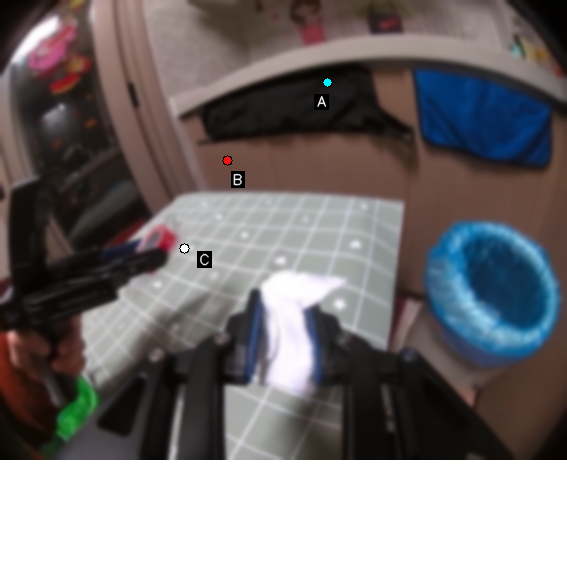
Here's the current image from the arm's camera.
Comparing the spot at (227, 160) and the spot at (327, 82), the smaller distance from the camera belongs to the spot at (327, 82).
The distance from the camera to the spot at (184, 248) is 394 millimeters.
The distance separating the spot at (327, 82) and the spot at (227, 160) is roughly 540 millimeters.
